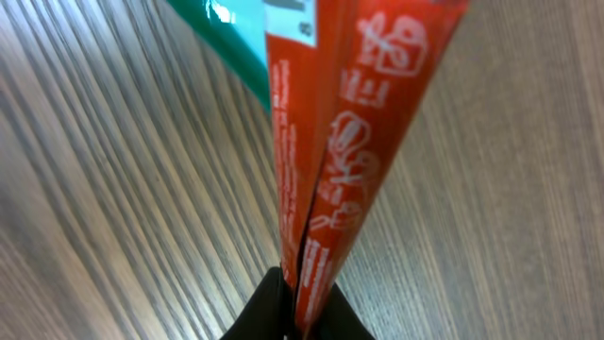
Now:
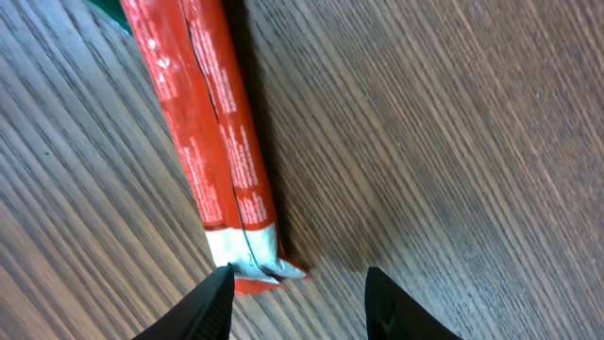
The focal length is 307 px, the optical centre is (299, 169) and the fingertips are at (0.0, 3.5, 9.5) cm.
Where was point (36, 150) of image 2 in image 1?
[148, 176]
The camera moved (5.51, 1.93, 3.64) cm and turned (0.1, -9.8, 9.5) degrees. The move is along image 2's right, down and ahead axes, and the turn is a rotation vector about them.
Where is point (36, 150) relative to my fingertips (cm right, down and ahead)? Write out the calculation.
Match in image 1: (148, 176)
Lens distortion: small
With the camera's turn undone = (148, 176) rotated by (-0.1, 9.8, -9.5) degrees = (211, 195)
Disparity in x = 211 − 36 = 175 px
Pixels from centre = 211 − 299 = -88 px
Depth = (focal length × move right − pixels from centre × move ahead) ÷ disparity = (307 × 5.51 − (-88) × 3.64) ÷ 175 = (1691.57 − (-320.32)) ÷ 175 = 2011.89 ÷ 175 = 11.5 cm
Right of the camera = (x − centre x) × depth ÷ focal length = (36 − 299) × 11.5 ÷ 307 = -9.9 cm
Down from the camera = (y − centre y) × depth ÷ focal length = (150 − 169) × 11.5 ÷ 307 = -0.7 cm
Offset = (right, down, depth) − fingertips = (-9.9, -0.7, 11.5) − (0.0, 3.5, 9.5) = (-9.9, -4.2, 2.0) cm
Between the fingers? no
